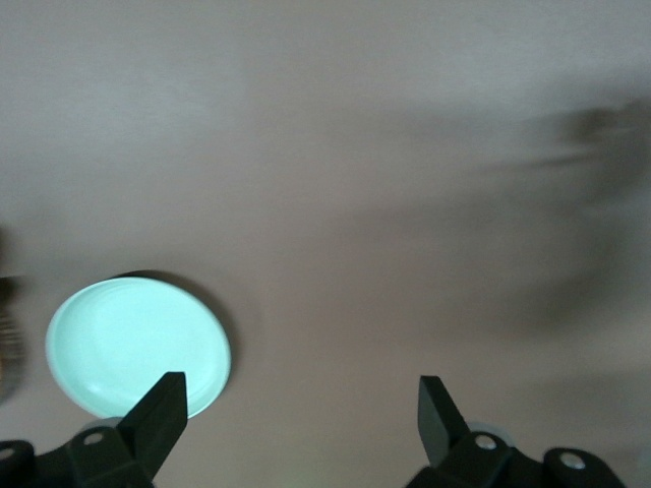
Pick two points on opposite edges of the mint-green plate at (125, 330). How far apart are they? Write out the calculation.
Real size ≈ 20.2 cm
Edges: (46, 347), (228, 347)
Size in pixels = 228 − 46 = 182 px
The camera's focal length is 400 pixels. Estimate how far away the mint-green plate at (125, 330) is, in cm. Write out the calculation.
Depth = focal length × real size / size in pixels = 400 × 20.2 / 182 = 44.4 cm
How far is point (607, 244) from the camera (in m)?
0.469
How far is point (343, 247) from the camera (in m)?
0.448
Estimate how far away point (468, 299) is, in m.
0.481
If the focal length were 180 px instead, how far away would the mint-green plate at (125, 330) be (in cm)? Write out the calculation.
Depth = focal length × real size / size in pixels = 180 × 20.2 / 182 = 20.0 cm
